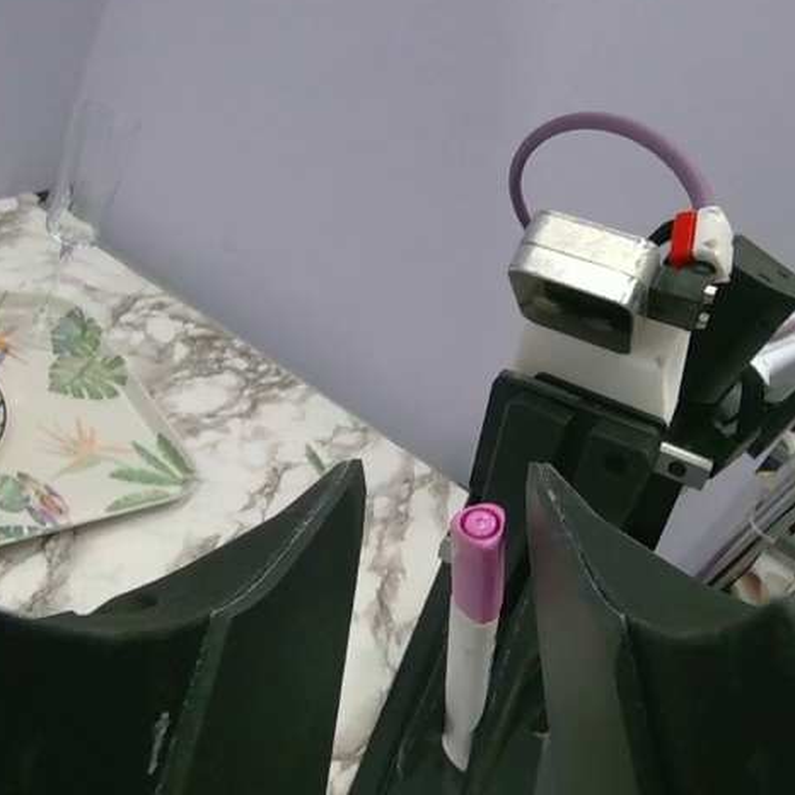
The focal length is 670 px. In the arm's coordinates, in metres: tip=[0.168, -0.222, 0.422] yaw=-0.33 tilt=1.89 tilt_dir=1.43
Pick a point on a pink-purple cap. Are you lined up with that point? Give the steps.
Pink-purple cap: at (478, 522)
Going straight down, the gripper lands: below the image
Offset right in the image ≈ 0.011 m
Offset up in the image ≈ -0.004 m
Image right, in the arm's axes = (cos(yaw), sin(yaw)) = (cos(-0.33), sin(-0.33)) = (0.946, -0.324)
Image up, in the arm's axes = (-sin(yaw), cos(yaw)) = (0.324, 0.946)
Move = offset right * image right + offset up * image up = 0.011 * (0.946, -0.324) + (-0.004) * (0.324, 0.946) = (0.009, -0.007) m
Goal = tip + move = (0.168, -0.222) + (0.009, -0.007) = (0.177, -0.229) m
Distance to move = sqrt(0.009^2 + (-0.007)^2) = 0.011 m
Lined up (within 0.02 m)? 0.011 < 0.02, so yes
